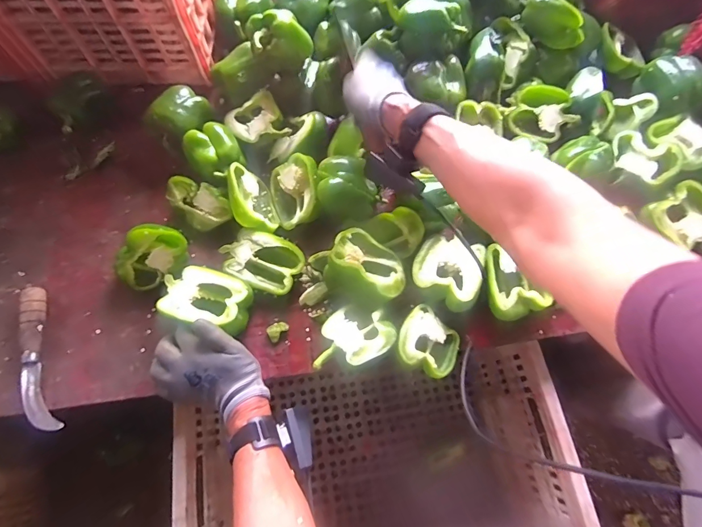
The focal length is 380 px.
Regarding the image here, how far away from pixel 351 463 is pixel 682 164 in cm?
80.6

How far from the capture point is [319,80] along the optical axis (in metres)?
0.597

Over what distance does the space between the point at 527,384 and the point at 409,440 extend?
1.087 ft

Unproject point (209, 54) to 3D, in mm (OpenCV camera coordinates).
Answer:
(-247, -365, 666)

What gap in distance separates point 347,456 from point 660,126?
2.753 ft

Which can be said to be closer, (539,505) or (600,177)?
(600,177)

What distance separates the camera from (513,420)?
2.232ft

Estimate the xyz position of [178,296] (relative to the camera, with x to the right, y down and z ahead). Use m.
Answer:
(-0.221, 0.043, 0.491)

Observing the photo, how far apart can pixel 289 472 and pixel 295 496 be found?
2.9 cm

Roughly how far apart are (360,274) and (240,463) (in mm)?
254

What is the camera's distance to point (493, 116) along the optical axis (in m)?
0.630

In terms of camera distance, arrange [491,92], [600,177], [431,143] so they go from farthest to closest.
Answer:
[491,92] > [600,177] > [431,143]

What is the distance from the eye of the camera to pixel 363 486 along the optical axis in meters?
0.800

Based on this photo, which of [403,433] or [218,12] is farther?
[403,433]

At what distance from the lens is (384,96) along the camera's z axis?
446 mm

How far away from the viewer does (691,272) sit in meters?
0.237

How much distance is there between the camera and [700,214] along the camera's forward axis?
0.558 meters

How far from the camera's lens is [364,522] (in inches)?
30.63

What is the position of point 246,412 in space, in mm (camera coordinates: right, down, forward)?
(-120, 170, 438)

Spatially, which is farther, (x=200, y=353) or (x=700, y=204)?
(x=700, y=204)

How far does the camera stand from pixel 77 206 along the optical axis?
634 mm

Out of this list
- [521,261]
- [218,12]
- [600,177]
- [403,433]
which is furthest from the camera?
[403,433]

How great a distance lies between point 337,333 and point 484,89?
46.6 centimetres
